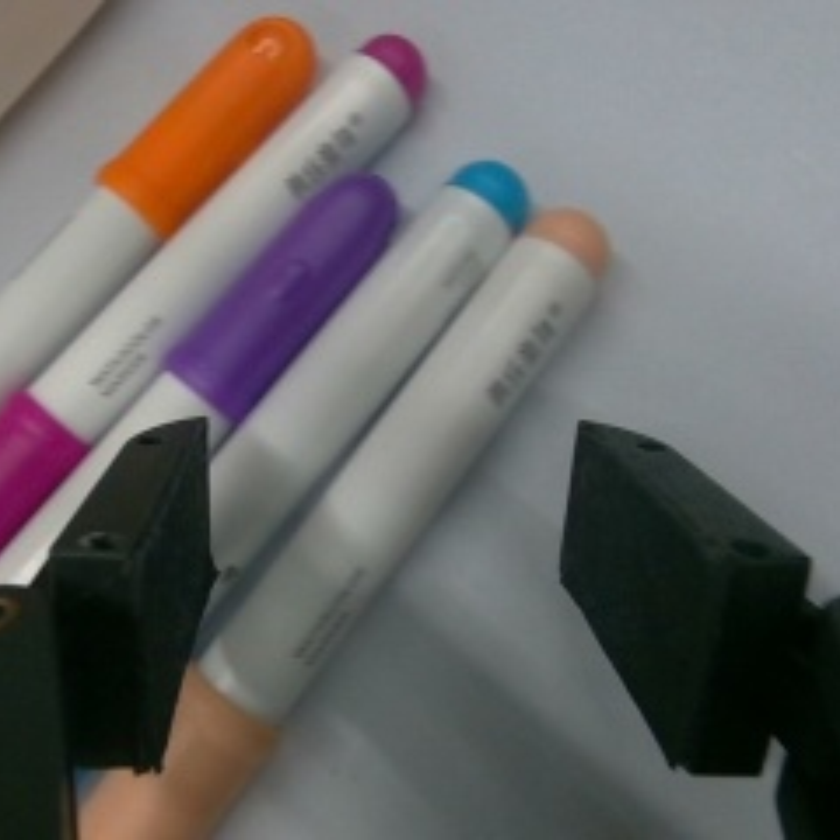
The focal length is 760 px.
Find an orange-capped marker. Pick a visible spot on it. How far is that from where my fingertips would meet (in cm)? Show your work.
Where the fingertips would meet: pixel (375, 465), depth ≈ 11.2 cm
Orange-capped marker: pixel (236, 99), depth ≈ 13.6 cm
Ahead = object depth - fingertip depth = 13.6 - 11.2 = 2.4 cm
Right of the fingertips ≈ -2.3 cm
Down from the fingertips ≈ -6.4 cm
Total distance = √(ahead² + right² + down²) = √(2.4² + (-2.3)² + (-6.4)²) = 7.2 cm
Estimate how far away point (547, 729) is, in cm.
11.0
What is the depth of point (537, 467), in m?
0.122
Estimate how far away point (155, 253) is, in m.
0.136
